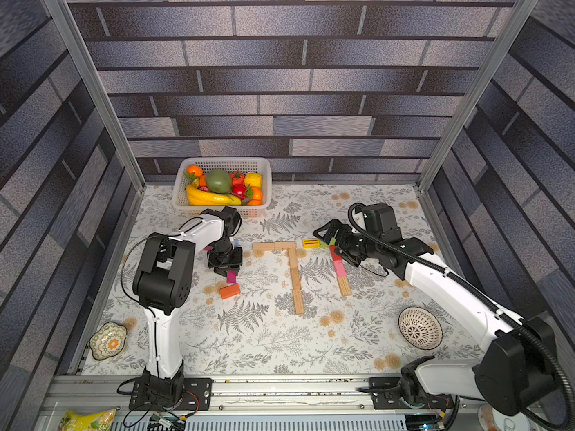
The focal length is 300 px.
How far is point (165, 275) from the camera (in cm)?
56.0
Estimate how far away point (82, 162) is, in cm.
89.2
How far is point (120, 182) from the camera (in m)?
1.13
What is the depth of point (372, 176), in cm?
126.2
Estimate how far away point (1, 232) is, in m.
0.62
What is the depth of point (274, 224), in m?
1.11
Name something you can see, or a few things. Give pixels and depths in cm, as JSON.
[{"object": "wood block near blue", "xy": [292, 253], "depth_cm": 101.7}, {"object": "pink block", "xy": [340, 271], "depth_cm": 97.4}, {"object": "white perforated bowl", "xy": [419, 326], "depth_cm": 84.9}, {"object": "yellow toy pepper", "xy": [255, 179], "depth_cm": 116.0}, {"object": "red toy fruit", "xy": [239, 179], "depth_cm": 116.6}, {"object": "white plastic basket", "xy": [262, 165], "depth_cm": 117.1}]
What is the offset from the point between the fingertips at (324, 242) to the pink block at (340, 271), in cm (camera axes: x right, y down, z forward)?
7.9, 11.1, 14.0
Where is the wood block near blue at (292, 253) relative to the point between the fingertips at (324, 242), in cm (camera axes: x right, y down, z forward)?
-7.4, 5.9, 18.4
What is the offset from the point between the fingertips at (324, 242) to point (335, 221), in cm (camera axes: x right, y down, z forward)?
1.1, -6.2, -8.8
